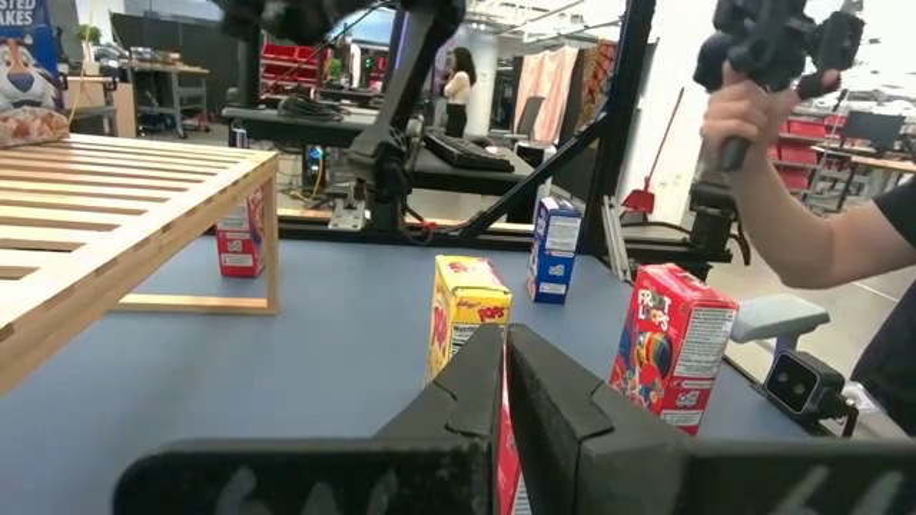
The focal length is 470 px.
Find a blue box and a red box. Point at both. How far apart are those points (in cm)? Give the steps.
Blue box: pixel (558, 222), depth ≈ 57.0 cm
Red box: pixel (681, 315), depth ≈ 34.2 cm
Difference in the image plane ≈ 9.9 cm
Depth difference = 57.0 − 34.2 = 22.8 cm
Total distance = √(difference in the image plane² + depth difference²) = √(9.9² + 22.8²) = 24.9 cm
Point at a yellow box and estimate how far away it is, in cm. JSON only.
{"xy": [473, 298], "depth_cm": 30.3}
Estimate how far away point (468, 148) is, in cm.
144.4
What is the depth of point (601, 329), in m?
0.557
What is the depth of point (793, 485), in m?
0.036
